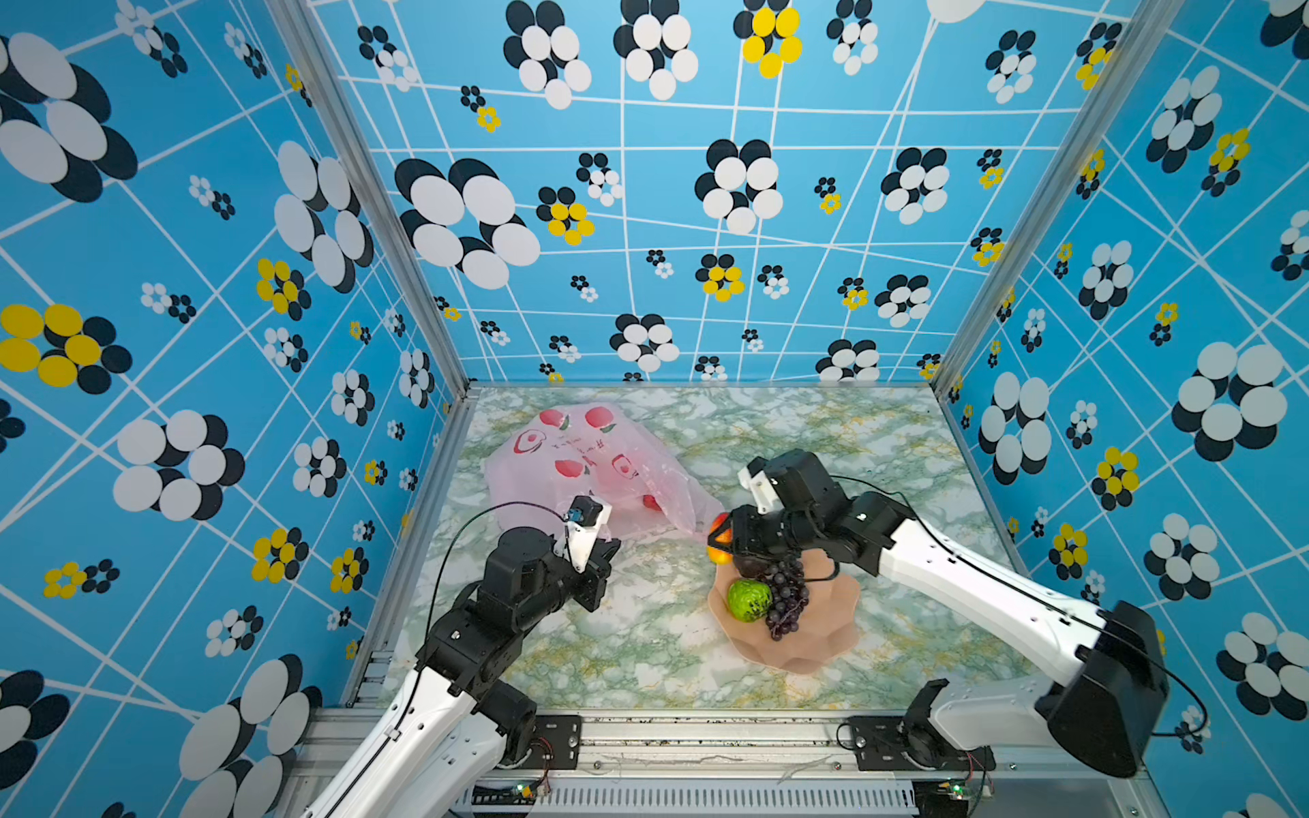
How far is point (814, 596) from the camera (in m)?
0.882
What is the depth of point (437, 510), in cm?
103.0
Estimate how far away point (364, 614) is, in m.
0.905
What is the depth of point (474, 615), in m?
0.566
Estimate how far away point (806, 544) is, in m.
0.635
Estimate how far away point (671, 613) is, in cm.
88.3
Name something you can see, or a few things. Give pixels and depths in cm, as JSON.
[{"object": "purple grape bunch", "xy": [787, 609], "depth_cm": 83.0}, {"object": "aluminium front rail", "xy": [664, 763], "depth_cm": 73.9}]
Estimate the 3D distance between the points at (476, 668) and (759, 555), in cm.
36.9
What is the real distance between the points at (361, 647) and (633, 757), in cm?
52.6
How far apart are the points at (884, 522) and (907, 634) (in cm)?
42.7
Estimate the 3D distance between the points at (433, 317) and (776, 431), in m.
0.796
